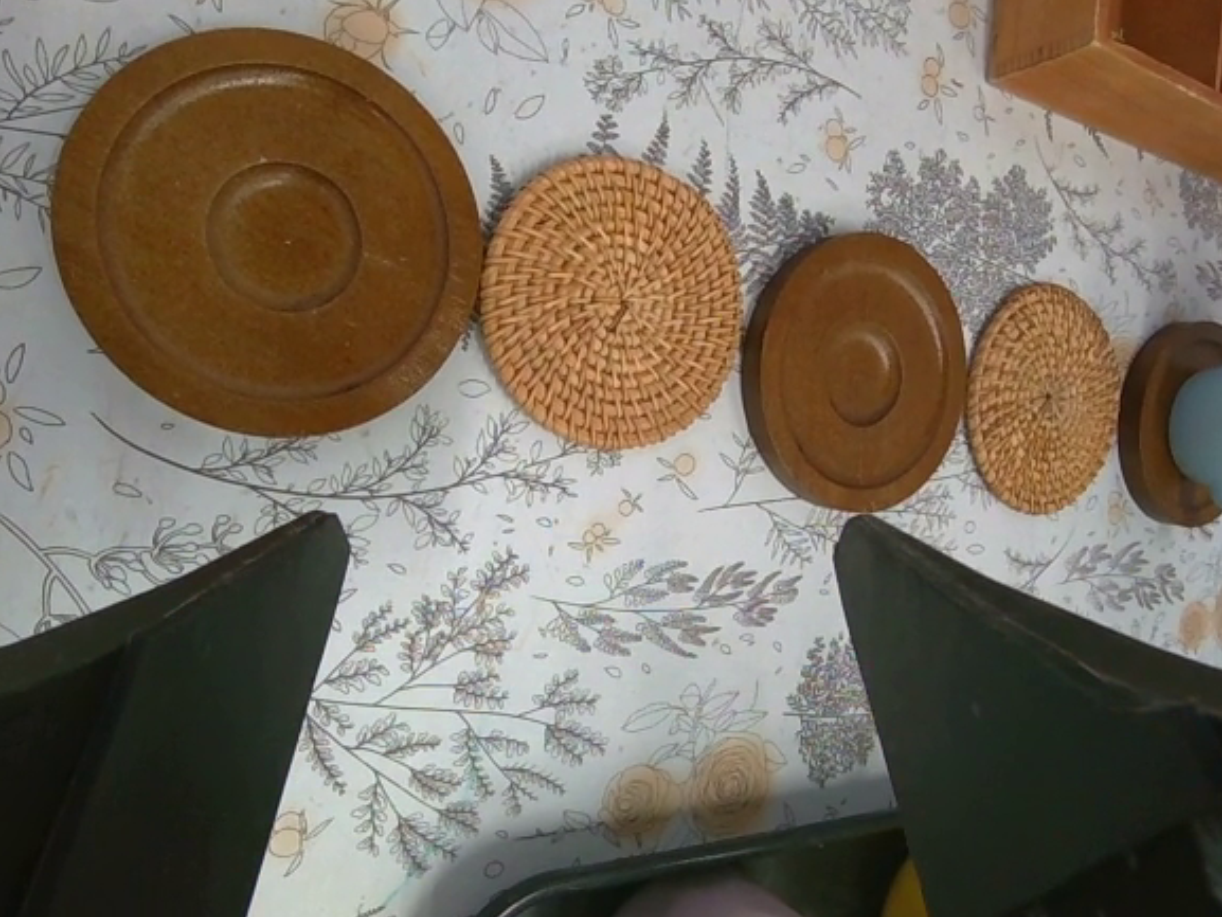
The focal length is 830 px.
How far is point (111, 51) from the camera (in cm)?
20.9
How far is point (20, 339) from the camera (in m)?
0.204
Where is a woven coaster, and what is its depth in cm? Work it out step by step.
Pixel: (611, 282)
Edge pixels: (611, 157), (611, 447)
Apparent span = 447 − 157 = 290 px
Actual span ≈ 9.5 cm
Distance = focal length × actual span / apparent span = 830 × 9.5 / 290 = 27.2 cm
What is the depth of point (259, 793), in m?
0.114
